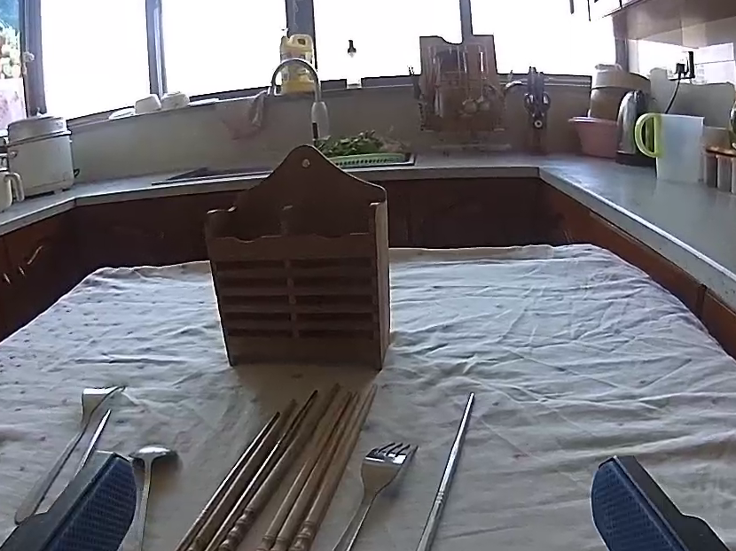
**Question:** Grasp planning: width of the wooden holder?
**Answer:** 15.2 cm

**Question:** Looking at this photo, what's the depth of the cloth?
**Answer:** 43.4 cm

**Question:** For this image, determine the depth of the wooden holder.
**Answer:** 44.7 cm

